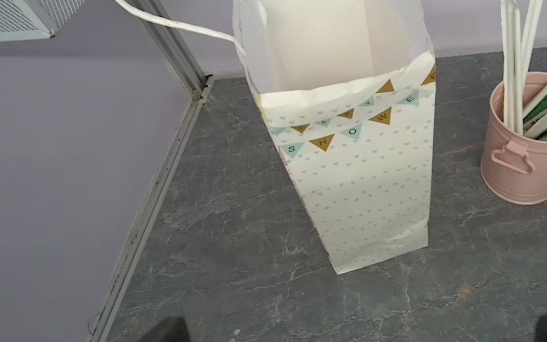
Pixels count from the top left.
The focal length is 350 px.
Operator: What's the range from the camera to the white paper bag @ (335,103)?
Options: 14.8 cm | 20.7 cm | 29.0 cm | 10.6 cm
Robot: 20.7 cm
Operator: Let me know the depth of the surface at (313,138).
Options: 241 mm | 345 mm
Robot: 241 mm
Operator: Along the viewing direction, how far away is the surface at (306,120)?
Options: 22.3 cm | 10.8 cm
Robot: 22.3 cm
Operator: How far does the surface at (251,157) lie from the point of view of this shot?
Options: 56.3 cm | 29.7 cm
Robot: 56.3 cm
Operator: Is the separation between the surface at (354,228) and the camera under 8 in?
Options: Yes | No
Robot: No
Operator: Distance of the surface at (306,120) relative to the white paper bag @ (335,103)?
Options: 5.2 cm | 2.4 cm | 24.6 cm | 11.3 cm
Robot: 2.4 cm
